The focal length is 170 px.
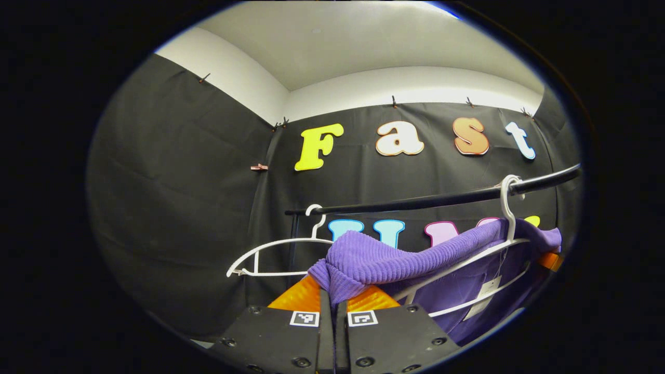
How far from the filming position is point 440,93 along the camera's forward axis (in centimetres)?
93.9

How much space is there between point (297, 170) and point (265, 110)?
0.978 m

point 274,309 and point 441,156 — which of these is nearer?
point 274,309

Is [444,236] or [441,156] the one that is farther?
[441,156]

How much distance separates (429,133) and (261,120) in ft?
3.851

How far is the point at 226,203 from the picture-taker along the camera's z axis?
2.765ft

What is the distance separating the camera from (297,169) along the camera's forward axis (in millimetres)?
956

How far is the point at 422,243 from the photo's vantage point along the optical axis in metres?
0.549

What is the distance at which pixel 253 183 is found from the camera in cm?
103.2

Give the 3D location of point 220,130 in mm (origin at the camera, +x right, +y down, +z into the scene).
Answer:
(-710, -439, 812)

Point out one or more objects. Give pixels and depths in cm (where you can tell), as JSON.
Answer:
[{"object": "purple sweater", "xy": [395, 259], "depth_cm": 11.0}, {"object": "empty hanger", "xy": [275, 254]}, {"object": "black rail", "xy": [441, 198], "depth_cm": 18.2}, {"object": "white hanger", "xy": [510, 235]}]

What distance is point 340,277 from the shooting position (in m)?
0.099

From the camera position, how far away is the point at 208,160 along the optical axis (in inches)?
29.45

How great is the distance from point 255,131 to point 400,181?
1.054 m

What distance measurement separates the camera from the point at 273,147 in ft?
3.773

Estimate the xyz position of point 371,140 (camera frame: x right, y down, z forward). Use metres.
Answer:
(0.204, -0.300, 0.813)

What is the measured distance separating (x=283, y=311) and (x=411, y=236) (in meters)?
0.627

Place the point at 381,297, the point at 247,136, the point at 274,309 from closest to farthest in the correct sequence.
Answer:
the point at 274,309, the point at 381,297, the point at 247,136
